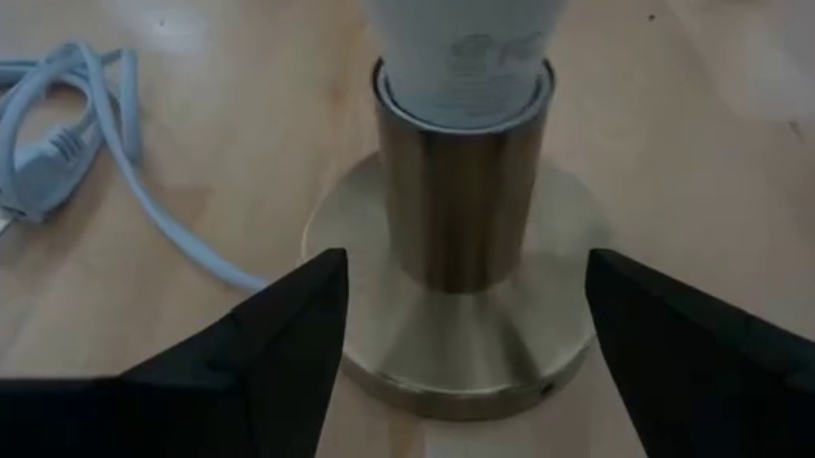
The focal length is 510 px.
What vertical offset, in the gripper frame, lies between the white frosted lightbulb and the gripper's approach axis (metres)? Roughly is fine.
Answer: 0.04 up
